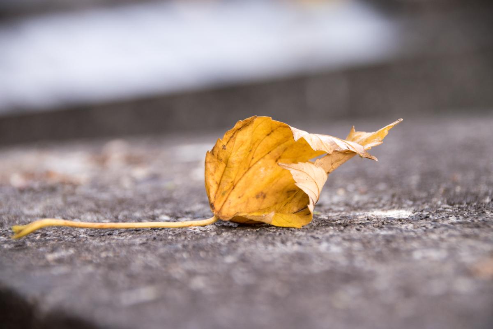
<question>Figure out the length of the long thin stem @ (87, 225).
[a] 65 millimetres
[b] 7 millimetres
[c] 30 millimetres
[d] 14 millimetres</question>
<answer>a</answer>
